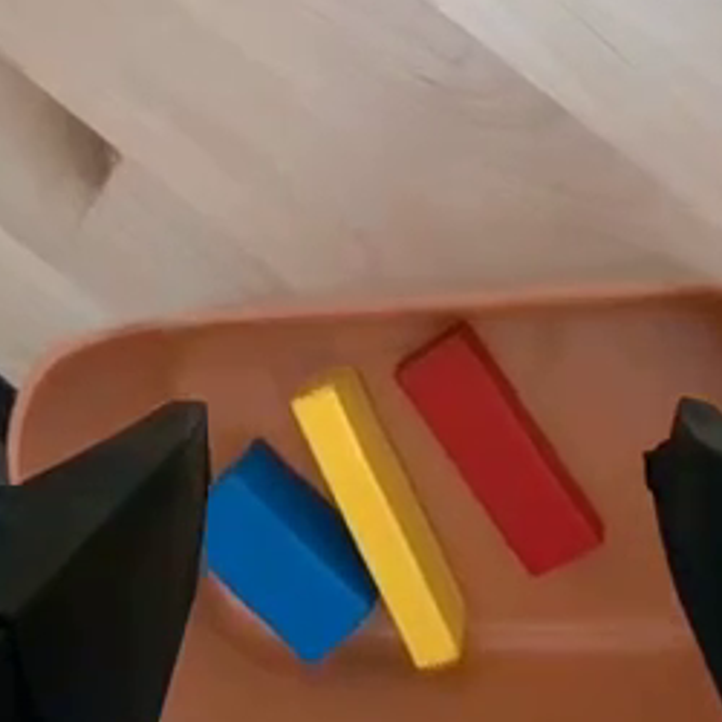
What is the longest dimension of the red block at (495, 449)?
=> ~7.9cm.
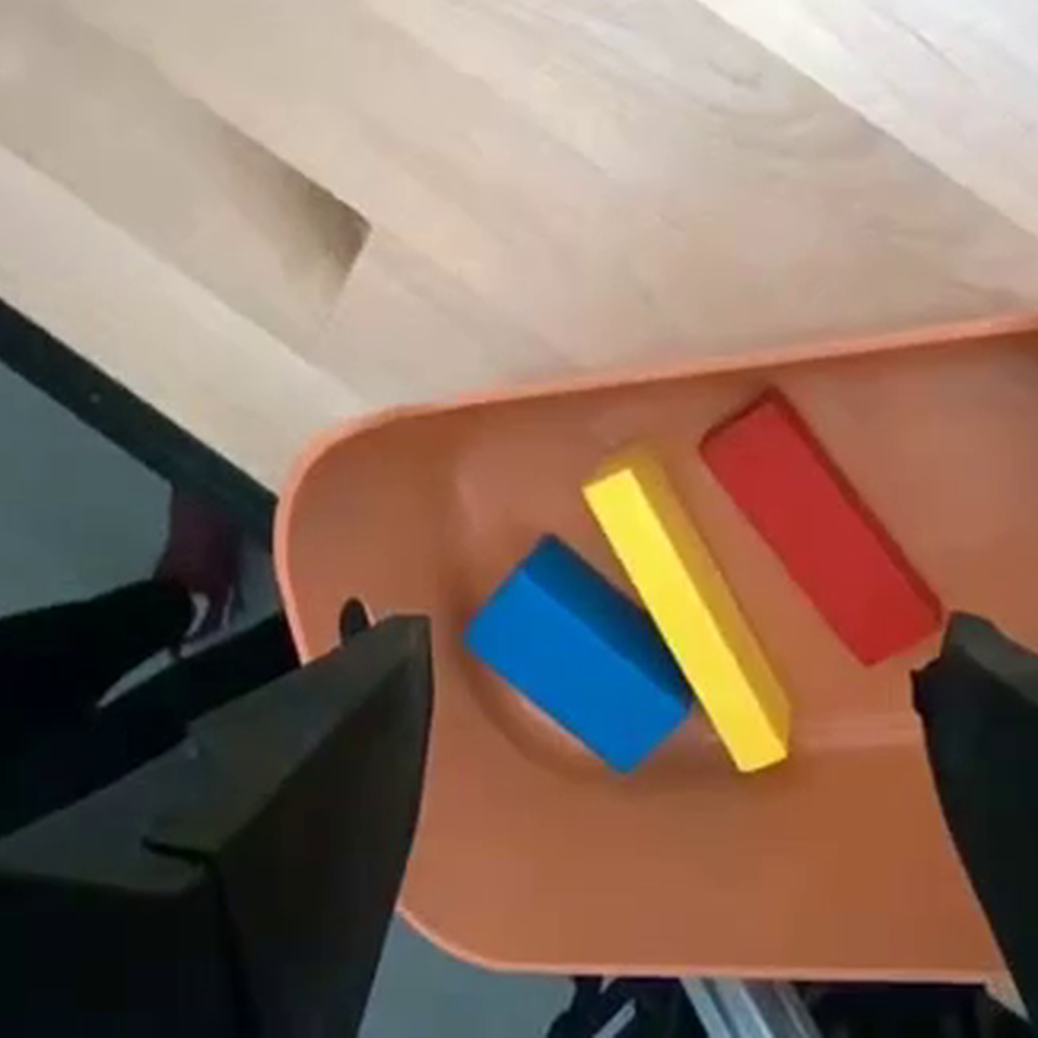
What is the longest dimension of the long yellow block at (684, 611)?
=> ~9.5cm.
